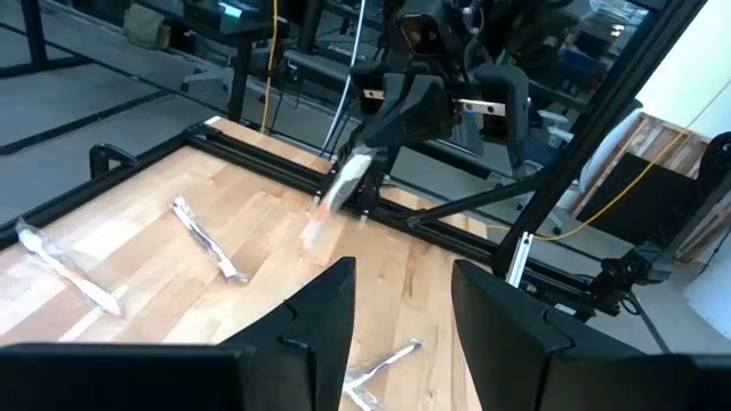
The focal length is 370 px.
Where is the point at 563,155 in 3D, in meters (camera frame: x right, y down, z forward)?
(0.351, -0.096, 0.664)

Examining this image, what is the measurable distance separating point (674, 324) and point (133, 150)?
3.71 meters

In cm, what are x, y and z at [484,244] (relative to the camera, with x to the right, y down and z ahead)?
(26.4, 8.2, 84.3)

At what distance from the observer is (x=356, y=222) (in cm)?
78.5

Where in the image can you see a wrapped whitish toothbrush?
(337, 188)

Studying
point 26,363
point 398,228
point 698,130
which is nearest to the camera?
point 26,363

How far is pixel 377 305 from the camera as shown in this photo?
612mm

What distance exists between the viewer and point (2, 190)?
5.328 feet

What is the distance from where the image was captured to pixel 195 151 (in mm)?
793

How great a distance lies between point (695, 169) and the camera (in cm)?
303.8

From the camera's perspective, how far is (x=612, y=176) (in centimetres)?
319.1

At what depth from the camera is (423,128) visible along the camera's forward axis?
13.20 inches

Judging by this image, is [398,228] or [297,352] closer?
[297,352]

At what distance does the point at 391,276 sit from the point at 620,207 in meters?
3.41

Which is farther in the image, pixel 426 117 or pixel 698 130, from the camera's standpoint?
pixel 698 130

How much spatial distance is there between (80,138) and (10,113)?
375 millimetres

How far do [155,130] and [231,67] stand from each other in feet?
4.12

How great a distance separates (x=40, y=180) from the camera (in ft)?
5.70
